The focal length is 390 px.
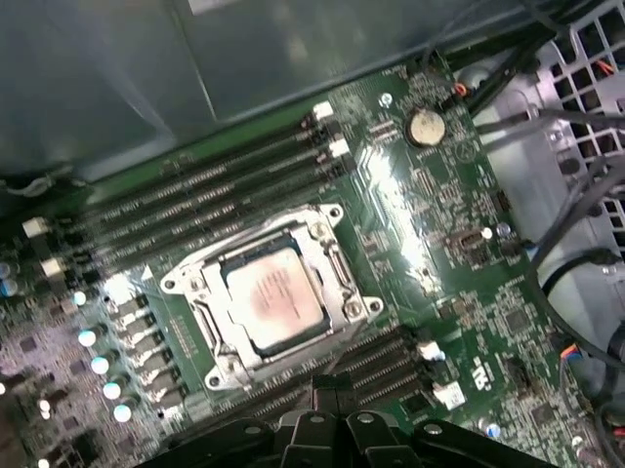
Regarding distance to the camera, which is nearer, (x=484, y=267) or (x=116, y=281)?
(x=116, y=281)

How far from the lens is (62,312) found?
193 mm

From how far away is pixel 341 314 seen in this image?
0.20 metres

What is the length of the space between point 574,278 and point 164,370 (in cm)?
24.9

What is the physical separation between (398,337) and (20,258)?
0.20 metres

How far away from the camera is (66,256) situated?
0.18 metres

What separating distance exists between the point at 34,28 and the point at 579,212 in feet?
0.69

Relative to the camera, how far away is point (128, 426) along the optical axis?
19.7 centimetres

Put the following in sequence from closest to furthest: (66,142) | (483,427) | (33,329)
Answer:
(66,142)
(33,329)
(483,427)

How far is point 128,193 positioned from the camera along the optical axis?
19.6 centimetres

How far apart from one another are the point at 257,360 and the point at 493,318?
0.14 metres

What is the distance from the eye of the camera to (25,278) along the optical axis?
0.19m

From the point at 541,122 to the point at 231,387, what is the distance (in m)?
0.24

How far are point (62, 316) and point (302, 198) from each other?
0.14 m

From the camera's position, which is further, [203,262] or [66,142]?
[203,262]

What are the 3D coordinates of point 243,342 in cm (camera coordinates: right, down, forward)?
(-3.4, 5.3, 19.8)

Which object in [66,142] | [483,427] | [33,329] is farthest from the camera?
[483,427]

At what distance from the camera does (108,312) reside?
0.20 metres

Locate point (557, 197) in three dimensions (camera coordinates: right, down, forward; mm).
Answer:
(157, -26, 244)

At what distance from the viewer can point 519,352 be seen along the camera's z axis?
0.23m

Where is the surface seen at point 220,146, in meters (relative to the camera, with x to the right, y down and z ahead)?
(-0.047, -0.048, 0.203)

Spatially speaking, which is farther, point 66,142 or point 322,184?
point 322,184

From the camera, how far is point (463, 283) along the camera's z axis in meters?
0.22
